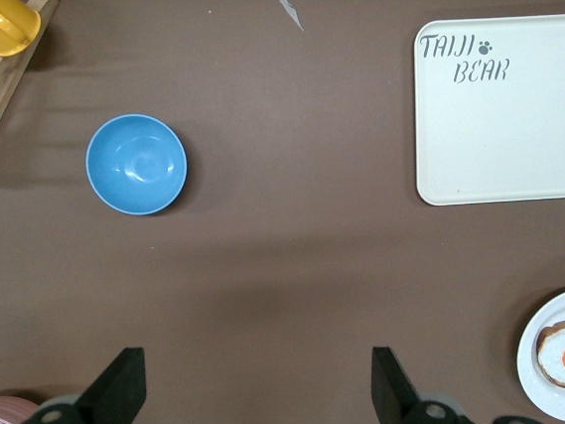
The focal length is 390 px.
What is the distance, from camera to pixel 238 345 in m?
0.600

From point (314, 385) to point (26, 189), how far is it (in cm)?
53.1

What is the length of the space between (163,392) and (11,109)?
1.580ft

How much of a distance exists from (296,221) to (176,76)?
0.893 feet

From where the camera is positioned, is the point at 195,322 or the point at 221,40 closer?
the point at 221,40

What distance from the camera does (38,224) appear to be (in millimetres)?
571

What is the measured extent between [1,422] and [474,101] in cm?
79.4

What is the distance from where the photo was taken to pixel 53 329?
0.592m

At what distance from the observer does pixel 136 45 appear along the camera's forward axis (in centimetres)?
54.2

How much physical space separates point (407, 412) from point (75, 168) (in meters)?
0.577

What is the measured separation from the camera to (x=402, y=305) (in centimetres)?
59.7

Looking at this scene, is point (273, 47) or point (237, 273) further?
point (237, 273)

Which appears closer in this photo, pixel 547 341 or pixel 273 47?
pixel 273 47

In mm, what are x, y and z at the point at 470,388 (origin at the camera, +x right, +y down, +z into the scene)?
(304, 286, 617)

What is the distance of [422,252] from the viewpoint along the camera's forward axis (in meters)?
0.588

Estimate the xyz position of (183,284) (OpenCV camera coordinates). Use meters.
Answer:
(-0.151, 0.110, 0.586)

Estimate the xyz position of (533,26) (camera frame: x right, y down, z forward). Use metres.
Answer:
(0.363, -0.268, 0.547)

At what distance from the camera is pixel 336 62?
55.0cm

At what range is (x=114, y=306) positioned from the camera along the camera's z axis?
0.589 metres

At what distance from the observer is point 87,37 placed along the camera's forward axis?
0.539 m

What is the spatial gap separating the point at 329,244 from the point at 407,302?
0.155 meters
